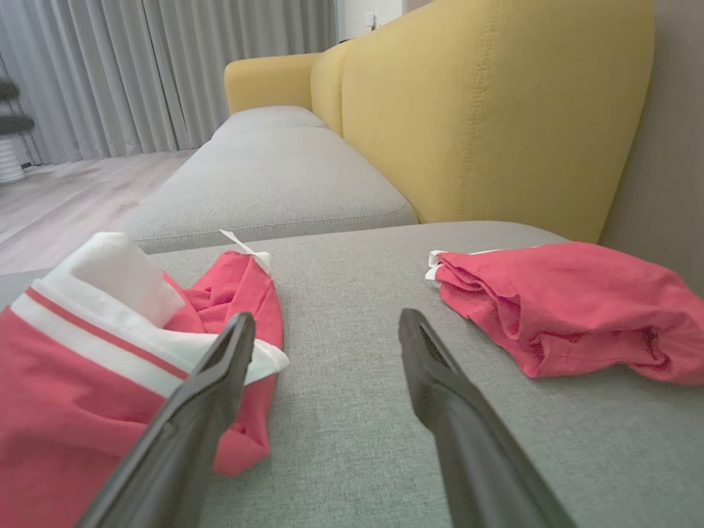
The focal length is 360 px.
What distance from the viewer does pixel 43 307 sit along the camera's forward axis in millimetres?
141

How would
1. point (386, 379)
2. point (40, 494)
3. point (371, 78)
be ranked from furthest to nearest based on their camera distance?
point (371, 78), point (386, 379), point (40, 494)

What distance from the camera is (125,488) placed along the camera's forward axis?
0.06 m

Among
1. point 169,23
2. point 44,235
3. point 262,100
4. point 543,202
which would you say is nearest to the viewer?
point 543,202

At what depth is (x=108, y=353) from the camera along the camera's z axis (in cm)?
14.2

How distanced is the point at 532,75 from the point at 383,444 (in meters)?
0.56

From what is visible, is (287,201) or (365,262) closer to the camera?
(365,262)

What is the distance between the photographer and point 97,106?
10.246ft

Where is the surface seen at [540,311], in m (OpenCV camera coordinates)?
(0.114, 0.029, 0.226)

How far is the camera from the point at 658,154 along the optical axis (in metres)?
0.60

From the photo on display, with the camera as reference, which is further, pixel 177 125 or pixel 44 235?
pixel 177 125

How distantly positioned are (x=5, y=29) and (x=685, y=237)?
14.528 ft

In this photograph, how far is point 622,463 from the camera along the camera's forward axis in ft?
0.61

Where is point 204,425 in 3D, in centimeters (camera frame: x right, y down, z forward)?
(-3.0, 3.3, 7.0)

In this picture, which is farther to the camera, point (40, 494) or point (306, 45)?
point (306, 45)

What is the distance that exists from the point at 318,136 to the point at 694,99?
0.99 meters

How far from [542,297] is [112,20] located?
3.95 metres

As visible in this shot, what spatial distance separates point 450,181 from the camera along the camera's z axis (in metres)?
0.64

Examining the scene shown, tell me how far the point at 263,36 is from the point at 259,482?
3.73m

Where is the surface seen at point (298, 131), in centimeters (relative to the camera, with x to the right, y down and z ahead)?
(-20.5, -49.7, 139.1)

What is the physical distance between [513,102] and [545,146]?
89 mm

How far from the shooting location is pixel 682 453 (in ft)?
0.63

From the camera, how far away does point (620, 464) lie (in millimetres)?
186
